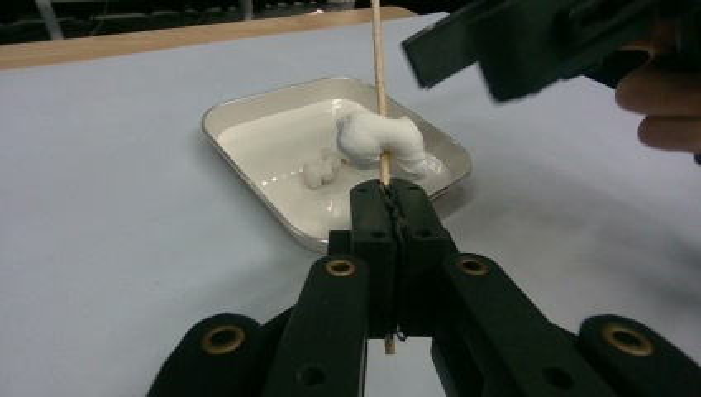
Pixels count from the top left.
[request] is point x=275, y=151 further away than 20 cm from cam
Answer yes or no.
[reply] Yes.
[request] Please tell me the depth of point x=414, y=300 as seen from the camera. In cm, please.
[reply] 7.9
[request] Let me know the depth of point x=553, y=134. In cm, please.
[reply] 34.3
